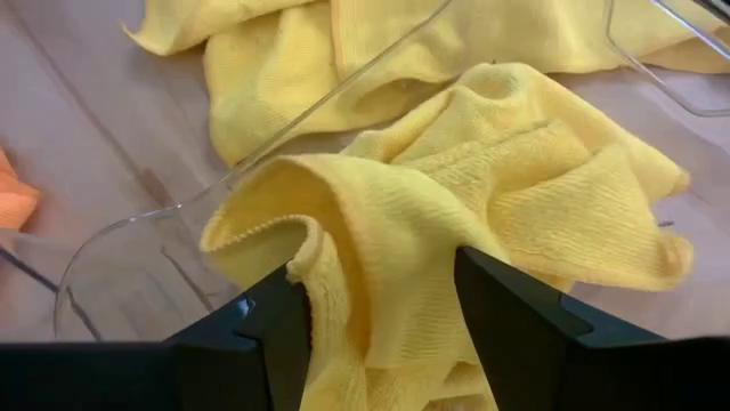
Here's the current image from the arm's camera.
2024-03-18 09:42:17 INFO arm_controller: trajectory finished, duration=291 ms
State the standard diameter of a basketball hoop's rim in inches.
18 inches
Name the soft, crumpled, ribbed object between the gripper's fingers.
A cloth towel
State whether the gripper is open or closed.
The gripper is open.
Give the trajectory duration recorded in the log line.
291 ms
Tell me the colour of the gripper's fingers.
The gripper's fingers are black.
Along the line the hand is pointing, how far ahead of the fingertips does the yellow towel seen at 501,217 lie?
~0.031m
